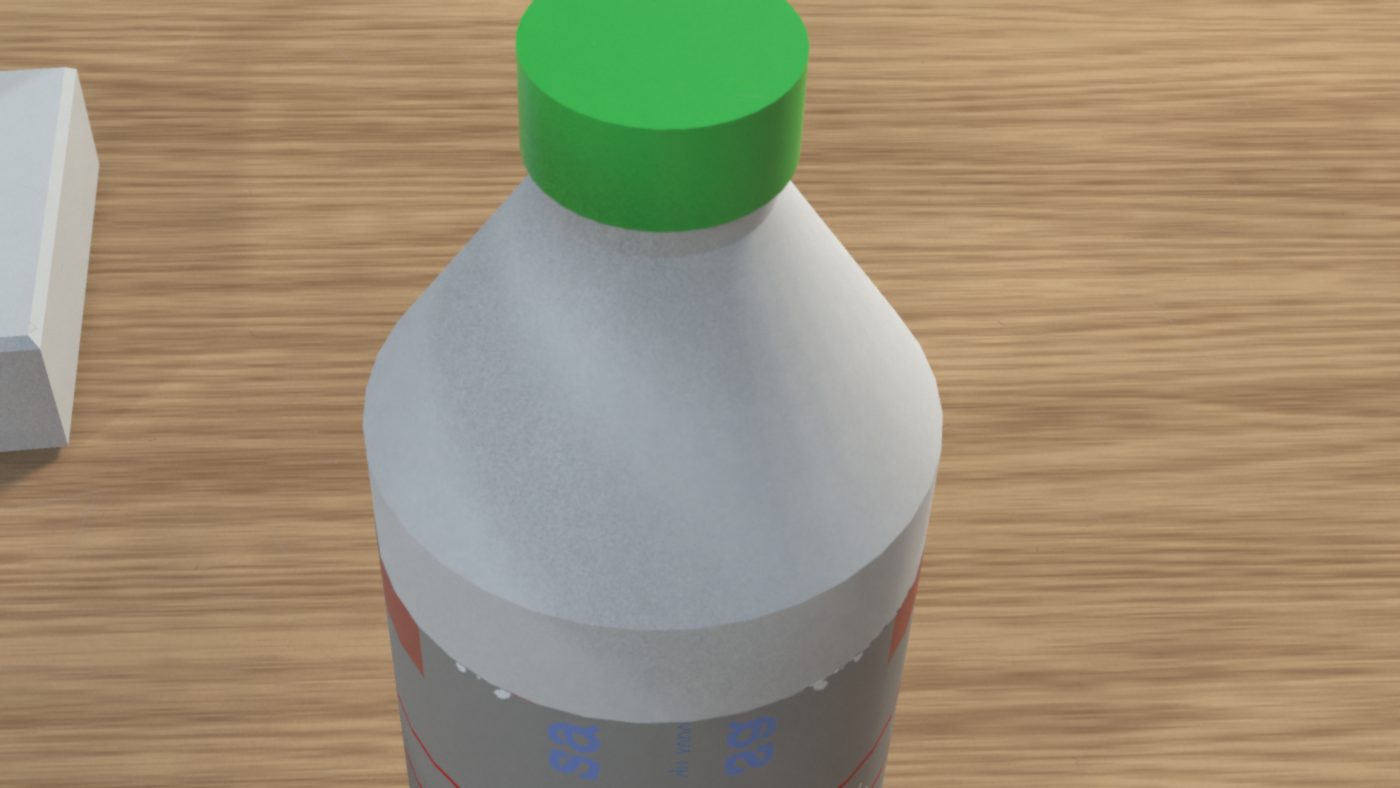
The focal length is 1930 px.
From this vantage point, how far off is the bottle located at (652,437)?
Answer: 20.4cm
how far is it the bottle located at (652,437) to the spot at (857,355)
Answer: 2.7cm
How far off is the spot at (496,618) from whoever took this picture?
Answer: 21.5cm
